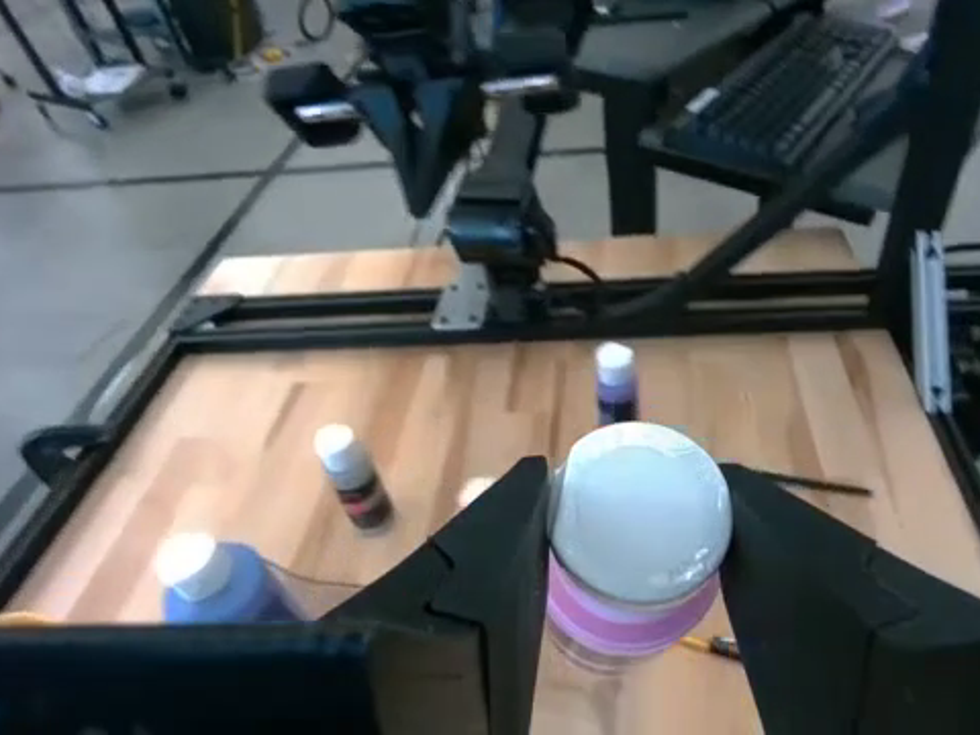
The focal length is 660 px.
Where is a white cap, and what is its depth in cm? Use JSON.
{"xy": [644, 513], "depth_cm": 9.2}
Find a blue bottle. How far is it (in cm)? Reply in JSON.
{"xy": [223, 584], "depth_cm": 33.0}
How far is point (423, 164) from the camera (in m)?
0.390
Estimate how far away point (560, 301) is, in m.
0.681
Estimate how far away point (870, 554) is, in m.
0.073
